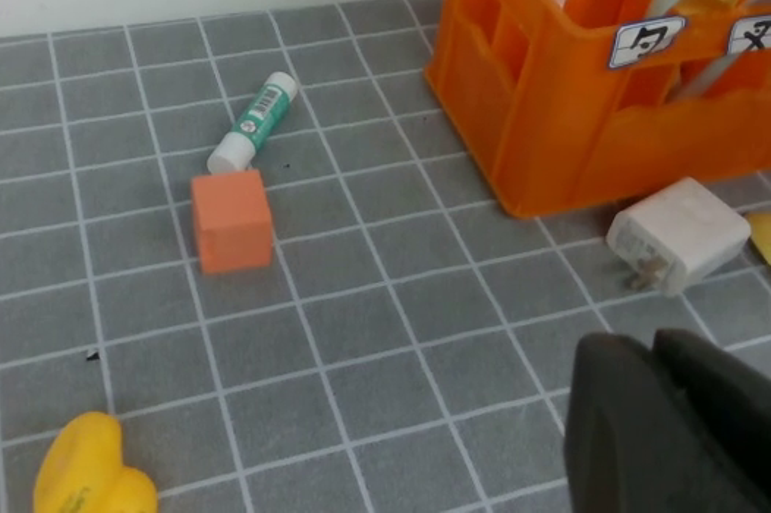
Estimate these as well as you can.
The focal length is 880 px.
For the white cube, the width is 6 centimeters.
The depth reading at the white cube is 46 centimeters.
